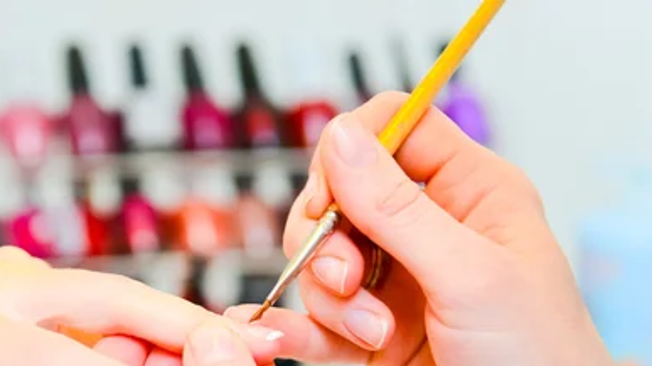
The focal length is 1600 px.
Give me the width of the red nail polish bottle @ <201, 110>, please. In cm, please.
2.6 centimeters
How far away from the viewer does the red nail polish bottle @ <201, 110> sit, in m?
1.050 meters
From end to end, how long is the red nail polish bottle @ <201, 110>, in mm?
70 millimeters
